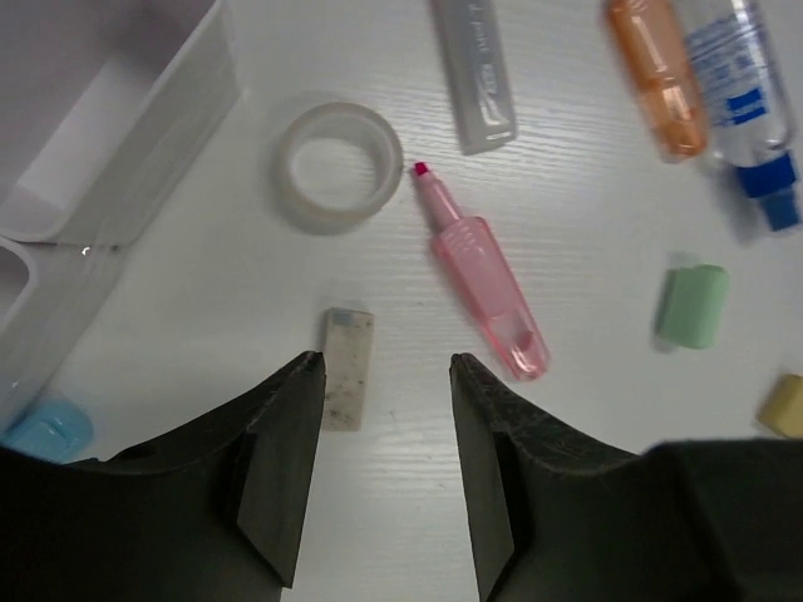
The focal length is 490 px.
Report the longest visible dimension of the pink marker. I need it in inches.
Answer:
4.6
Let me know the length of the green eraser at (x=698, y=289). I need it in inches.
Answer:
1.7
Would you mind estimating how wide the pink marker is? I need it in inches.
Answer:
1.0
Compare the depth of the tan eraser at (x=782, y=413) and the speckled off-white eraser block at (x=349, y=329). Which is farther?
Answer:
tan eraser
